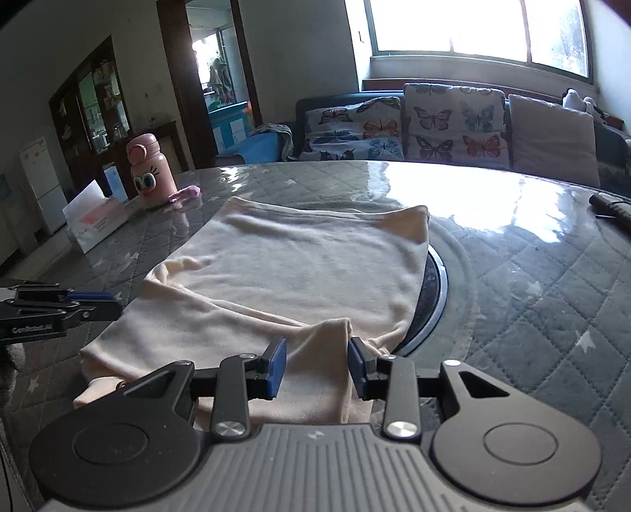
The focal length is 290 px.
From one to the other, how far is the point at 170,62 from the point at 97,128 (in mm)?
2473

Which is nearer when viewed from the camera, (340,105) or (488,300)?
(488,300)

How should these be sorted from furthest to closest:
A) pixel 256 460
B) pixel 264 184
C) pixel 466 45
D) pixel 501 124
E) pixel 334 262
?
pixel 466 45
pixel 501 124
pixel 264 184
pixel 334 262
pixel 256 460

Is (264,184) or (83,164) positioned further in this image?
(83,164)

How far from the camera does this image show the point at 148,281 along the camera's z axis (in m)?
0.272

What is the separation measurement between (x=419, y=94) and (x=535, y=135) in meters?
0.734

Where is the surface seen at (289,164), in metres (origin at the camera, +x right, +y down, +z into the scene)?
(-0.057, -0.235, 0.597)

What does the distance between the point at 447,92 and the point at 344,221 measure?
153.5 centimetres

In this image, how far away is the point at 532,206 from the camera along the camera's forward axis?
1.081 ft

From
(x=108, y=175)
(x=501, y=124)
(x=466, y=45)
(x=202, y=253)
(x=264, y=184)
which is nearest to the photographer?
(x=202, y=253)

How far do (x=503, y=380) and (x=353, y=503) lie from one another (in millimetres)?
177

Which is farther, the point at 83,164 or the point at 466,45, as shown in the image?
the point at 83,164

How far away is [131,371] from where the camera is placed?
17.8 cm

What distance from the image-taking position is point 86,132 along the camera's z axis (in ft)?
10.120

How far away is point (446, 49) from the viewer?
5.825ft

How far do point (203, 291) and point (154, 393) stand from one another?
9.03 inches

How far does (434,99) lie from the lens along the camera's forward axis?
136.1cm

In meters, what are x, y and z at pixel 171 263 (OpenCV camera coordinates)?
(-0.167, -0.011, 0.309)

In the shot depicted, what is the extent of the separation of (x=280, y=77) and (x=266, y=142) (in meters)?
0.727

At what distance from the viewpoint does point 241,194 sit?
0.492 meters

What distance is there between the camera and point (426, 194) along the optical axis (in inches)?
15.39

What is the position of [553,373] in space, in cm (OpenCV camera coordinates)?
(17.0, 7.2, 14.9)

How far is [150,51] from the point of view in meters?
1.865
